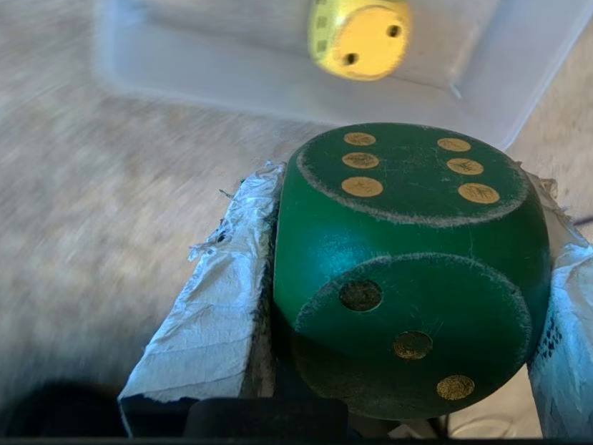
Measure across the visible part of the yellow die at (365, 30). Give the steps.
Physical size ≈ 6.7 cm
Opposite edges: (309, 17), (407, 41)
Apparent size = √((407 − 309)² + (41 − 17)²) = 101 px
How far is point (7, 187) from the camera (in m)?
0.317
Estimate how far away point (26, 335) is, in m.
0.405
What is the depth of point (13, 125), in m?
0.293
